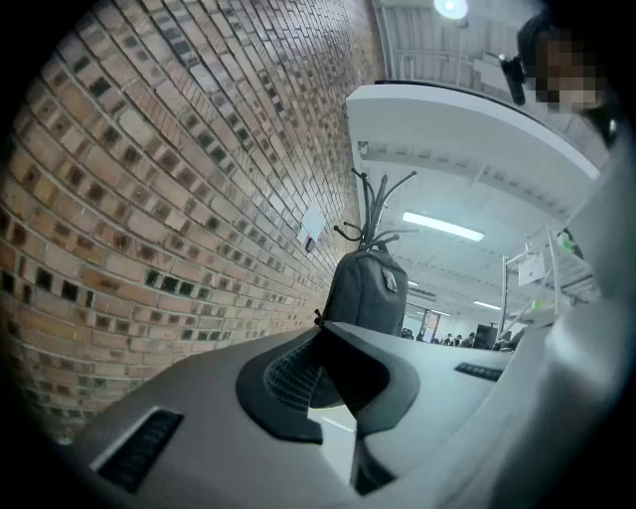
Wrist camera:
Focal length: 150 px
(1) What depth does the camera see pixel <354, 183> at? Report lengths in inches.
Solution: Around 61.2 in.
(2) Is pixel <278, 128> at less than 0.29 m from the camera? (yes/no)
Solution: No.
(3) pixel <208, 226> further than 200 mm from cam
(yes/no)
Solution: Yes.
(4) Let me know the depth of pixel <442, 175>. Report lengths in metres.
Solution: Around 1.354 m.
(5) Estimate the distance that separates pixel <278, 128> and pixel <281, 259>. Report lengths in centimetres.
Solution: Around 64.9 cm.
